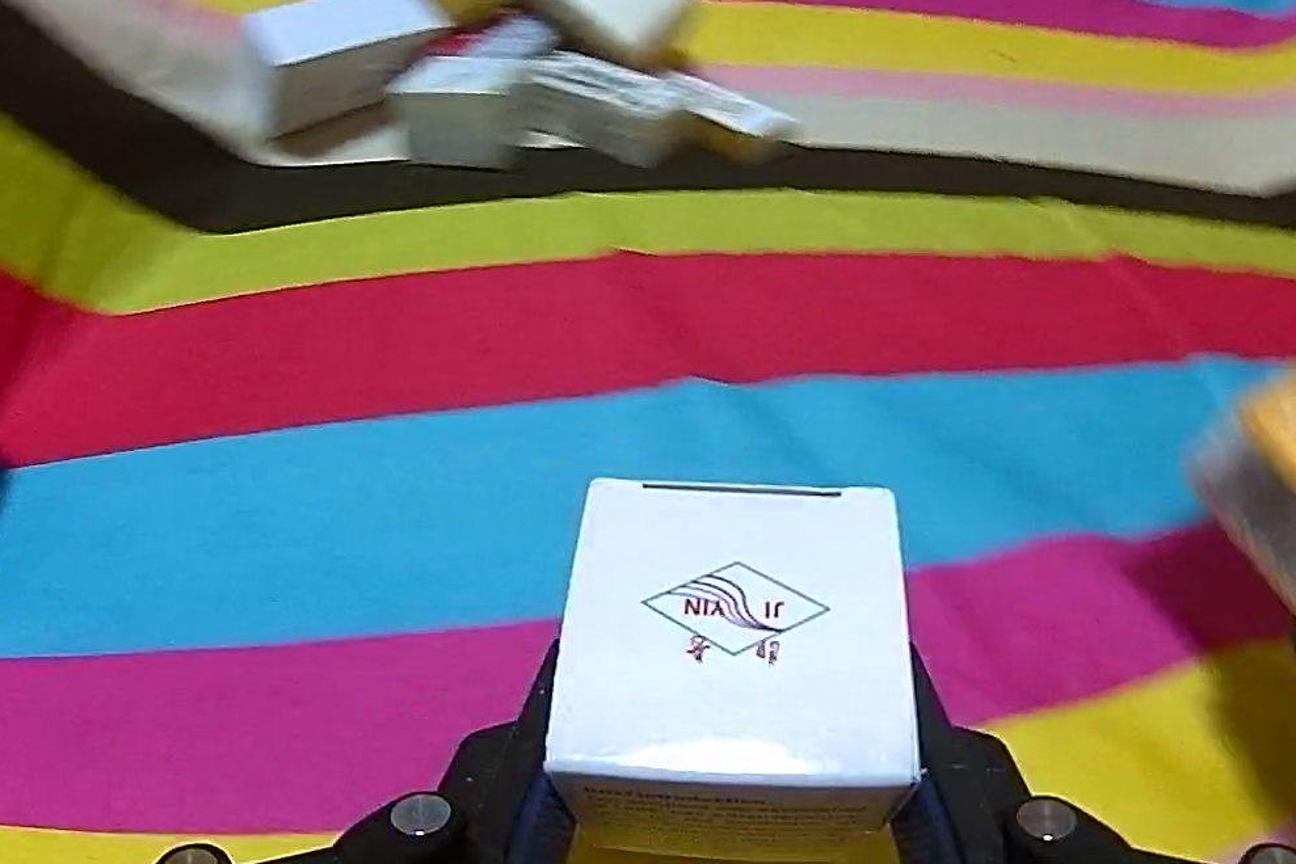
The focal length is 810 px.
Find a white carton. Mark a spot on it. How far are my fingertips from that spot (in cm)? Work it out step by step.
Where the fingertips would meet: pixel (731, 651), depth ≈ 13.1 cm
White carton: pixel (731, 682), depth ≈ 9.0 cm
Forward = object depth − fingertip depth = 9.0 − 13.1 = -4.1 cm
Right of the fingertips ≈ 0.0 cm
Down from the fingertips ≈ -0.7 cm
Straight-line distance = √(forward² + right² + down²) = √((-4.1)² + 0.0² + (-0.7)²) = 4.2 cm
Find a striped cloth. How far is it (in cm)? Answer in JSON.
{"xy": [308, 399], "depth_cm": 19.7}
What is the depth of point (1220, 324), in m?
0.285
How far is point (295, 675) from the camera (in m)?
0.143
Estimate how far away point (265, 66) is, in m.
0.248
